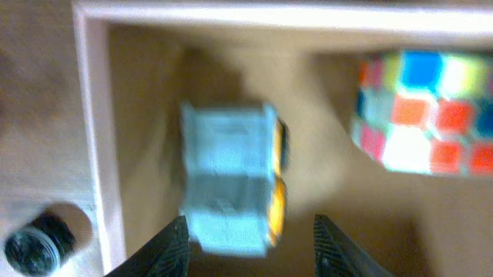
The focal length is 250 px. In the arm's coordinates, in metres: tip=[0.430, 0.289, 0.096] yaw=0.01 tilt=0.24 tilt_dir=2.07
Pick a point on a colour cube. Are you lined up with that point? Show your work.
Colour cube: at (421, 126)
Spot straight below the gripper: (253, 186)
Error right in the picture ≈ 0.083 m
Error up in the picture ≈ 0.034 m
Picture right, in the arm's axes = (cos(yaw), sin(yaw)) = (cos(0.01), sin(0.01)) = (1.000, 0.010)
Picture up, in the arm's axes = (-sin(yaw), cos(yaw)) = (-0.010, 1.000)
Move = error right × picture right + error up × picture up = 0.083 × (1.000, 0.010) + 0.034 × (-0.010, 1.000) = (0.083, 0.035) m
New position = tip + move = (0.430, 0.289) + (0.083, 0.035) = (0.513, 0.324) m
Distance to move = √(0.083² + 0.035²) = 0.090 m
Lined up (within 0.02 m)? 0.090 ≥ 0.02, so no
